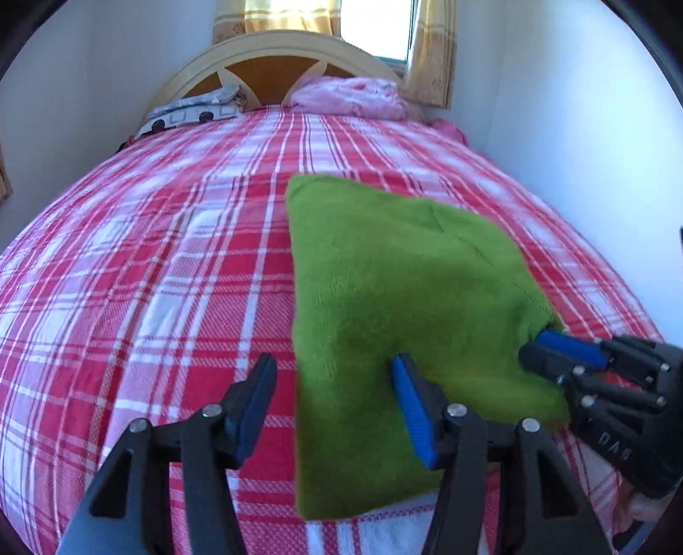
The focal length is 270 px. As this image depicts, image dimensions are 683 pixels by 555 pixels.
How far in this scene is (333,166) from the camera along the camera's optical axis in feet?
1.42

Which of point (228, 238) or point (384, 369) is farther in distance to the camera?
point (228, 238)

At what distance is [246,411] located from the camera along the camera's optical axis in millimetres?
72

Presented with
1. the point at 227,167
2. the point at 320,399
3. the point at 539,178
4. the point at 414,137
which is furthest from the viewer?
the point at 539,178

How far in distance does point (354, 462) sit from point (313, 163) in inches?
17.73

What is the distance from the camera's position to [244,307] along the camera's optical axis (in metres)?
0.18

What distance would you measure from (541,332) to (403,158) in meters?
0.48

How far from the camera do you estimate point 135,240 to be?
0.799 feet

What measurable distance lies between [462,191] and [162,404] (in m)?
0.48

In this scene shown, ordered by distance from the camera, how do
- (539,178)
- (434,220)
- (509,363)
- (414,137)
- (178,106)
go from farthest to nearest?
(539,178) > (178,106) > (414,137) > (434,220) > (509,363)

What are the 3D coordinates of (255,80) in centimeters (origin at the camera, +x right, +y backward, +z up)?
(-46.9, -114.6, 113.0)

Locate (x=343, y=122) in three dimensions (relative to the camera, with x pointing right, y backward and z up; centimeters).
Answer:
(1.1, -85.9, 57.0)

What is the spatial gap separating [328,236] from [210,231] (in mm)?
152

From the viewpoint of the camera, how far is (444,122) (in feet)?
4.38

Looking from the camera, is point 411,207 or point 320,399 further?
point 411,207

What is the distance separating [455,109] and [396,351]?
1890 millimetres

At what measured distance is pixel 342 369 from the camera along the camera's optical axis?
0.12 m

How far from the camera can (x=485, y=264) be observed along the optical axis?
18.1 centimetres

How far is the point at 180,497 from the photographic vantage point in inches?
3.04

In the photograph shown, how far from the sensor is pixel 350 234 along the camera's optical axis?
0.18 meters

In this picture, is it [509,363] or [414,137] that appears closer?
[509,363]

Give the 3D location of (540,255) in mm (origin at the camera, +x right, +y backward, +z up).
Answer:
(268, -285, 34)

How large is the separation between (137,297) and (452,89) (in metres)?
1.82
